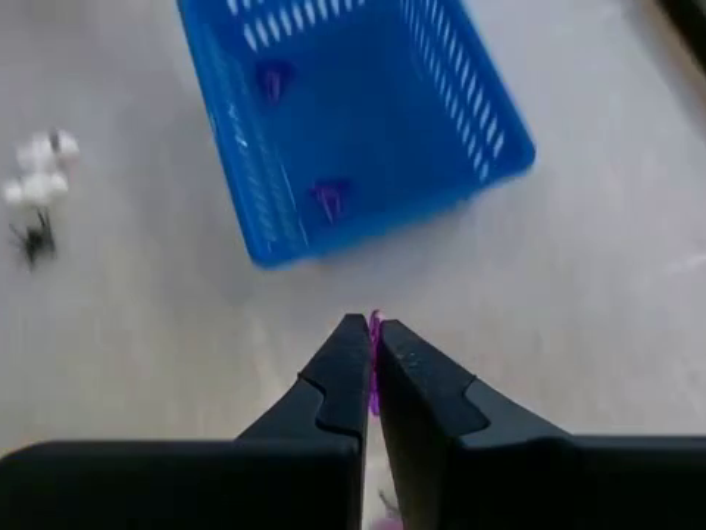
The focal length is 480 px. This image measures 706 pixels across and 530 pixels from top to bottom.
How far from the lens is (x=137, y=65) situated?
11.26 inches

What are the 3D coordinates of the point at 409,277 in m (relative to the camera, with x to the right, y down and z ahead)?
(0.027, 0.006, 0.231)

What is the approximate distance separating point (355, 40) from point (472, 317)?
0.529 feet

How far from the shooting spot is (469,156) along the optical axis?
0.23 m

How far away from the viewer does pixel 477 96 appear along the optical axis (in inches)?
7.87

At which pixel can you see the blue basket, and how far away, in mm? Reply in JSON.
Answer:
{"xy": [353, 124], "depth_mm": 250}

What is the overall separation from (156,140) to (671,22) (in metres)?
0.28

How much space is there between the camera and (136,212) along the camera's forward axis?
10.36 inches

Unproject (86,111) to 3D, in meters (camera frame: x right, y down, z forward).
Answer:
(-0.163, -0.094, 0.285)

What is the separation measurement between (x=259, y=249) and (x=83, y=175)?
0.16m

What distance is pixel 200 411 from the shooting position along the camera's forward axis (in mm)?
233

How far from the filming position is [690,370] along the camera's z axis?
20.3 centimetres

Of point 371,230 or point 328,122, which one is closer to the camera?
point 371,230

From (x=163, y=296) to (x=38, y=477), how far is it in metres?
0.23

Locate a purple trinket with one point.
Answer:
(375, 354)

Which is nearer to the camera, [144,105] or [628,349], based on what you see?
[628,349]

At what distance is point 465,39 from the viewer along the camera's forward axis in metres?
0.19

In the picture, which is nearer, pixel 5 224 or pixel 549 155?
pixel 549 155

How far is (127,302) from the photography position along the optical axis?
252 millimetres
